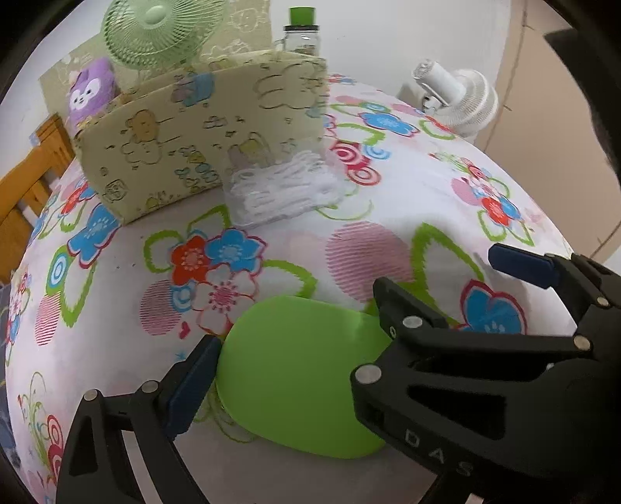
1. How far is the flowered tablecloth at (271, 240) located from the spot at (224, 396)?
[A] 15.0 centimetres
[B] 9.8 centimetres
[B]
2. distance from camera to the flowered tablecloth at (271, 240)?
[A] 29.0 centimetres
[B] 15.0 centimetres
[B]
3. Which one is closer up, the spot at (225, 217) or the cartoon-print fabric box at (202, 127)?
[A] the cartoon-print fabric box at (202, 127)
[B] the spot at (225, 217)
[A]
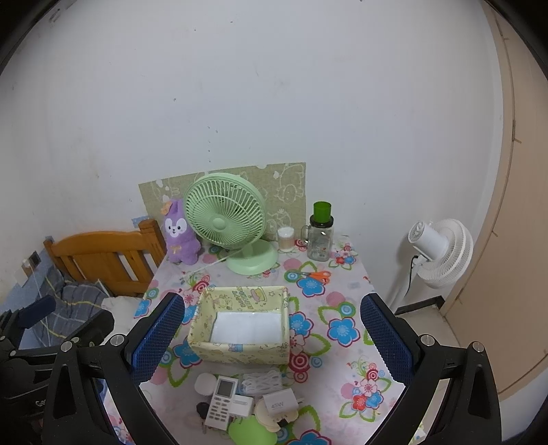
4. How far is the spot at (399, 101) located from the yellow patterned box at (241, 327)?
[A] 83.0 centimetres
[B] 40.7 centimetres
[A]
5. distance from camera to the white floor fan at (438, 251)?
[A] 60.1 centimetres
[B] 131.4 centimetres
[A]
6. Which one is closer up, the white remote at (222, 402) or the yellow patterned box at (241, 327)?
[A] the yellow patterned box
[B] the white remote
[B]
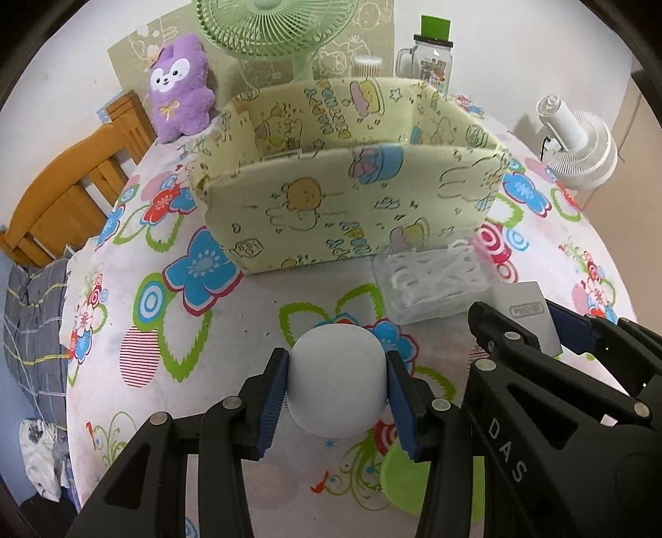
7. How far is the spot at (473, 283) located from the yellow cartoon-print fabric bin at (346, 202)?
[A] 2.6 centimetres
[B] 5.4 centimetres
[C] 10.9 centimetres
[C]
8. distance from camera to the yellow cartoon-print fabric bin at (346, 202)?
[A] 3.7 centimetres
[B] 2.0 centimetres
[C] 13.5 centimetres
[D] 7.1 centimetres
[C]
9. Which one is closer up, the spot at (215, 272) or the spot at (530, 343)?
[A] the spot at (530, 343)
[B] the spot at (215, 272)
[A]
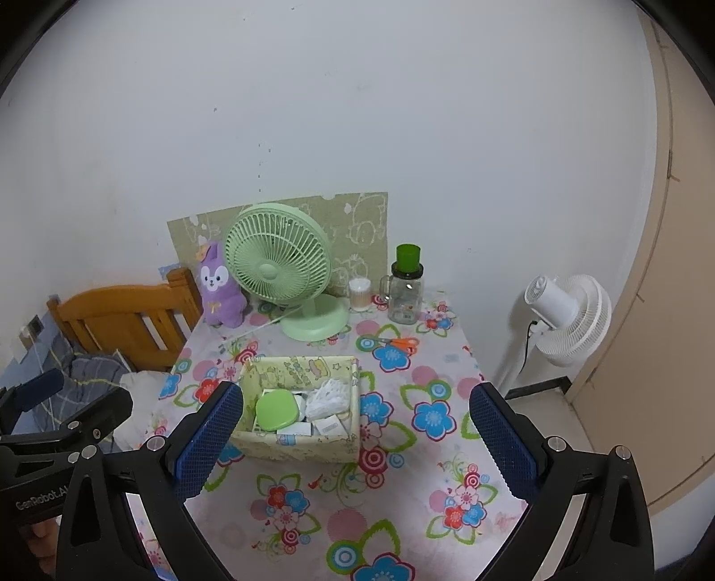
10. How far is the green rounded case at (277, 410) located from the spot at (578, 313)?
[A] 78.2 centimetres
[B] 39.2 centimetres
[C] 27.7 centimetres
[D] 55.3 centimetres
[A]
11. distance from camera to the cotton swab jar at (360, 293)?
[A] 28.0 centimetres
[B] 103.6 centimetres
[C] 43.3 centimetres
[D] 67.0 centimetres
[D]
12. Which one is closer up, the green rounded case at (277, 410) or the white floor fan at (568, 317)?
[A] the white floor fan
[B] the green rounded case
[B]
